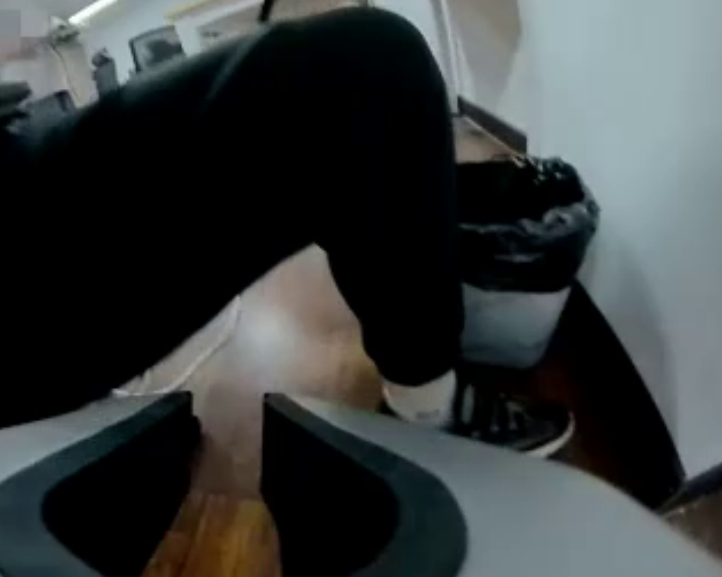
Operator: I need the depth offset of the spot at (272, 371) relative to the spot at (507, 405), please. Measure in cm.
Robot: Estimated 17.4 cm.
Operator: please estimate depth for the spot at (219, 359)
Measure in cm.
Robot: The depth is 74.1 cm.
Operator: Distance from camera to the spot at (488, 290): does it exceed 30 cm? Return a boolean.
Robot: true
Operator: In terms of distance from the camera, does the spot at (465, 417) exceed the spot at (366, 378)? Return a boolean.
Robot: false
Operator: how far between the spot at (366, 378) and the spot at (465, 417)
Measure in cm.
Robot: approx 21.6 cm
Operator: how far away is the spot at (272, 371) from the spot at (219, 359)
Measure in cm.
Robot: Just about 13.5 cm.
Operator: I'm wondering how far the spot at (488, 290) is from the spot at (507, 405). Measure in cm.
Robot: 17.0 cm
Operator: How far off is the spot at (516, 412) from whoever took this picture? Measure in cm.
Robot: Around 52.9 cm.
